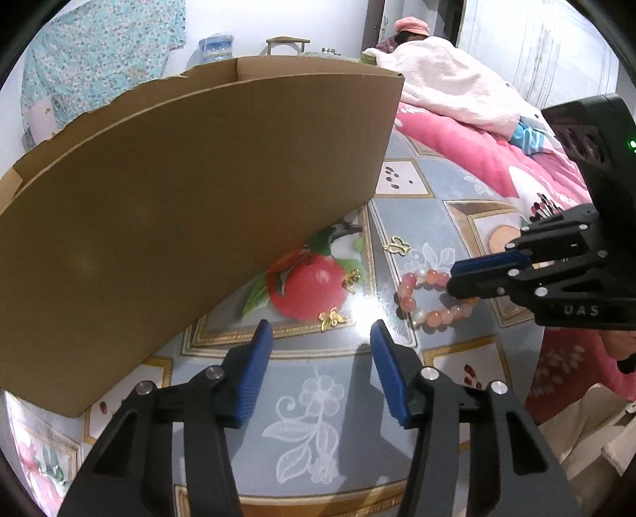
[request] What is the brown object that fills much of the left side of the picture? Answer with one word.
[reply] Box
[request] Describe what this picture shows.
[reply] Black gripper fingers reach over a table with a patterned cover, where a beaded bracelet and a few small gold charms lie near brown cardboard, with a pink-covered bed in the background.
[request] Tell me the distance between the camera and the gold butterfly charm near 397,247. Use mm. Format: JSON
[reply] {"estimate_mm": 173}
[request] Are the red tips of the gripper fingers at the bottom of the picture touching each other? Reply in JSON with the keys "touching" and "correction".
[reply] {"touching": false, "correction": "The fingertips are blue, not red."}
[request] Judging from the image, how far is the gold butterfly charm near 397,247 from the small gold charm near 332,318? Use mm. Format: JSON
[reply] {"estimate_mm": 77}
